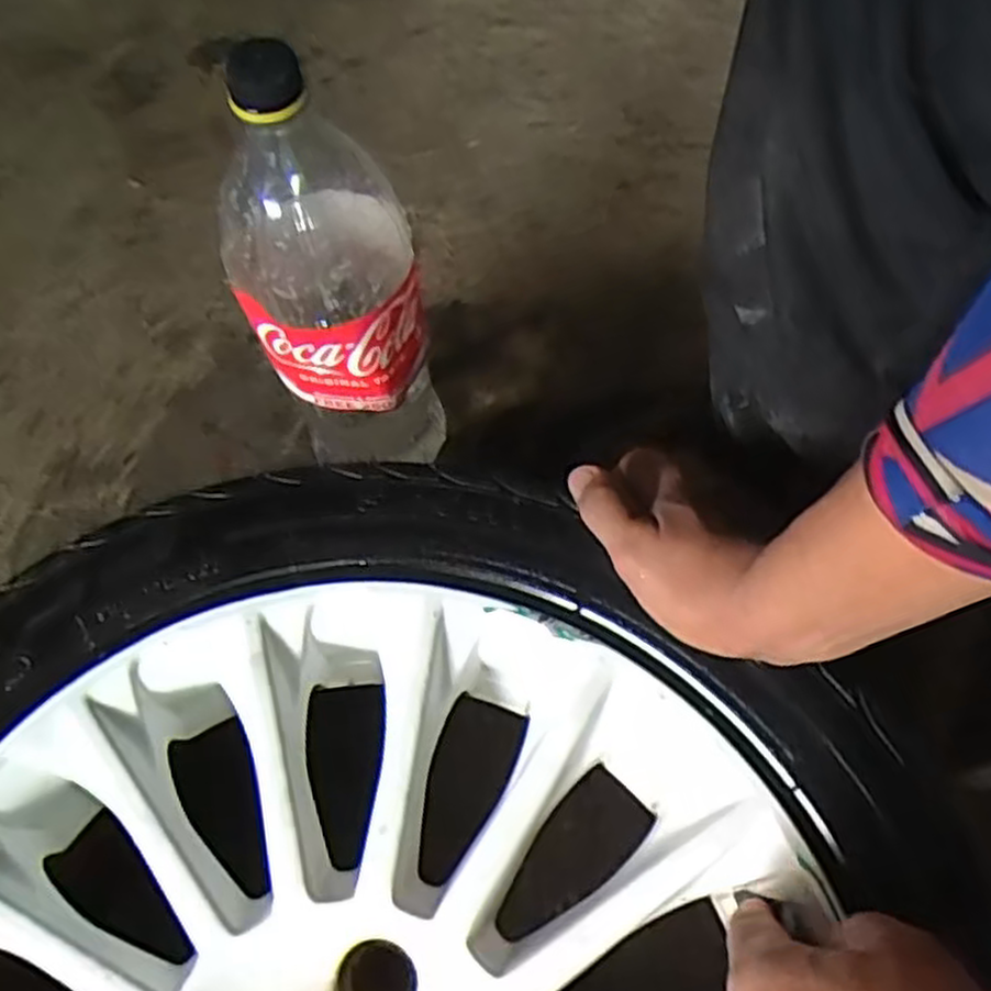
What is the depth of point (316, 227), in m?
0.429
